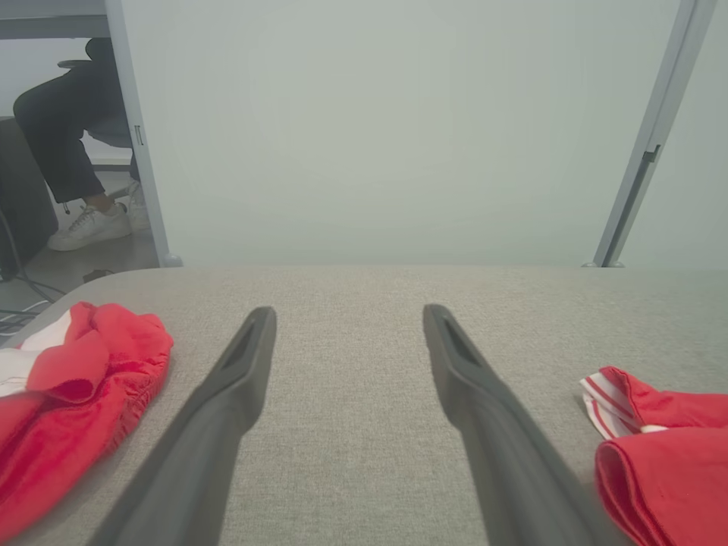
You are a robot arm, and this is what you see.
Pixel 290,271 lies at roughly 0.47 metres from the camera.
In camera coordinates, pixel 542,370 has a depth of 0.31 metres.
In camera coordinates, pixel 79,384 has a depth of 0.22 metres.
